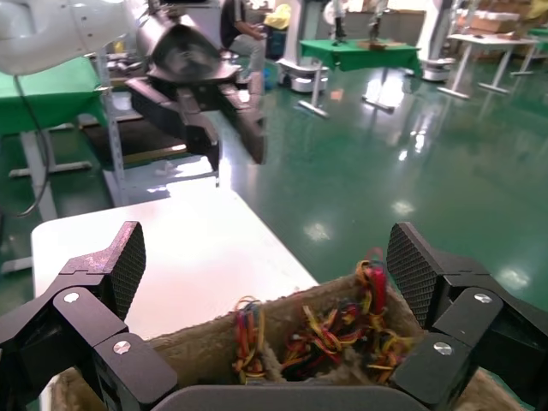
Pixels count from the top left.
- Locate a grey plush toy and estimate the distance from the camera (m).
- This photo doesn't show any grey plush toy.
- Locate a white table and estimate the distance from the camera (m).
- (176,248), 0.93 m
